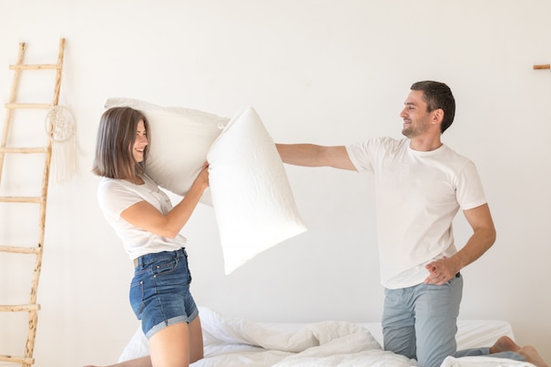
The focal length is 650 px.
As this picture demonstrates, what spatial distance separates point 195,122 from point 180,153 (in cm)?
15

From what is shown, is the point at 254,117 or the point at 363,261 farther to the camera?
the point at 363,261

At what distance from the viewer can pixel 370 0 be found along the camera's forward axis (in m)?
3.69

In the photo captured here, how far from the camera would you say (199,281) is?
3.94m

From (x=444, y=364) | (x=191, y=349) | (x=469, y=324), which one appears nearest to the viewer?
(x=444, y=364)

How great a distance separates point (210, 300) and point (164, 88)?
131 cm

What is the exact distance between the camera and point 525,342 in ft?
12.0

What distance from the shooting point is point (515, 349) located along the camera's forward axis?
294 cm

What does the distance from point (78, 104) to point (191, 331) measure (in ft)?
5.87

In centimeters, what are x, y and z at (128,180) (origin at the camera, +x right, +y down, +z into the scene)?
(-60, -1, 269)

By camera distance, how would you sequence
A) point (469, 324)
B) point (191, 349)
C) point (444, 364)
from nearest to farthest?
point (444, 364)
point (191, 349)
point (469, 324)

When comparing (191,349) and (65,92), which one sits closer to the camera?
(191,349)

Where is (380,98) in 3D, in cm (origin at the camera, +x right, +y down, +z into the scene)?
(59, -48, 371)

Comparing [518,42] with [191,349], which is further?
[518,42]

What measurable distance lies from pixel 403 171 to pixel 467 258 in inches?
18.4

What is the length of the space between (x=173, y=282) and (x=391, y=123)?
5.42ft

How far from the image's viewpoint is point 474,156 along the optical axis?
3.64 m

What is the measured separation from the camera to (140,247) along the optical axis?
267cm

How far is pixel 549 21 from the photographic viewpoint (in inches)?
139

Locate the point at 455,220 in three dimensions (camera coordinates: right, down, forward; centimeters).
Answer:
(101, 21, 368)

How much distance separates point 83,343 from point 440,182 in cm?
249

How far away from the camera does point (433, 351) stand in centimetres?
267

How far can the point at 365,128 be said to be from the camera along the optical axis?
373 cm
